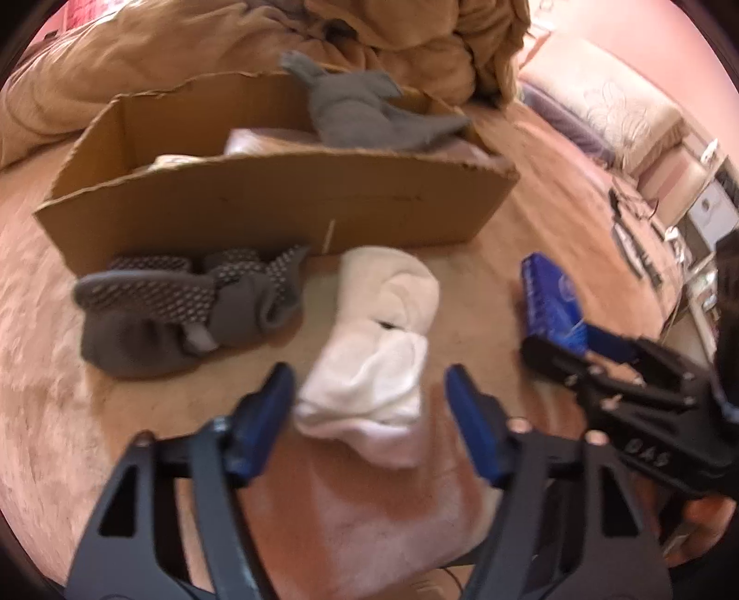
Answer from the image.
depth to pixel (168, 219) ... 8.9 cm
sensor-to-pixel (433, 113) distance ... 19.8 cm
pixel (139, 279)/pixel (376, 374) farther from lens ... pixel (376, 374)
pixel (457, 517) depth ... 10.6 cm
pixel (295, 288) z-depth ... 11.9 cm
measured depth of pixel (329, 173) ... 10.2 cm
